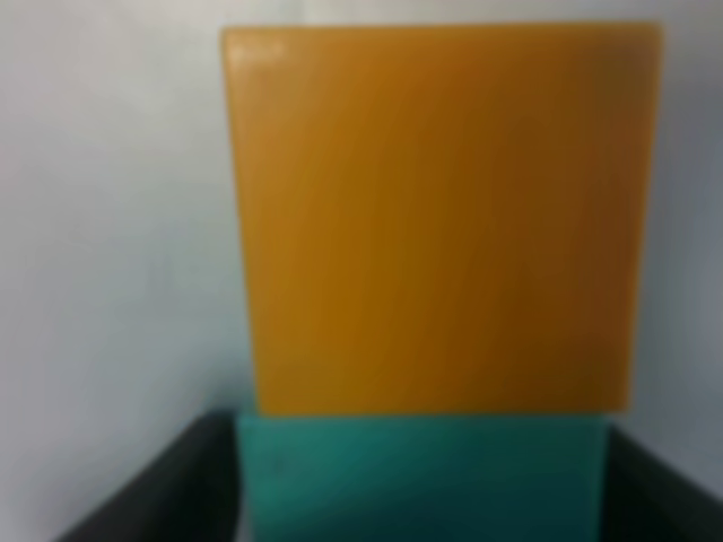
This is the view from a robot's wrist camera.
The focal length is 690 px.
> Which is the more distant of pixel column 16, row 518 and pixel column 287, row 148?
Pixel column 16, row 518.
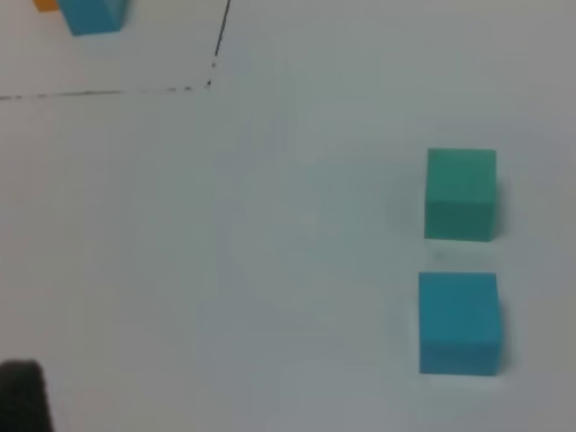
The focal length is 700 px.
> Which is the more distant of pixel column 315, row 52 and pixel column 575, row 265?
Pixel column 315, row 52.
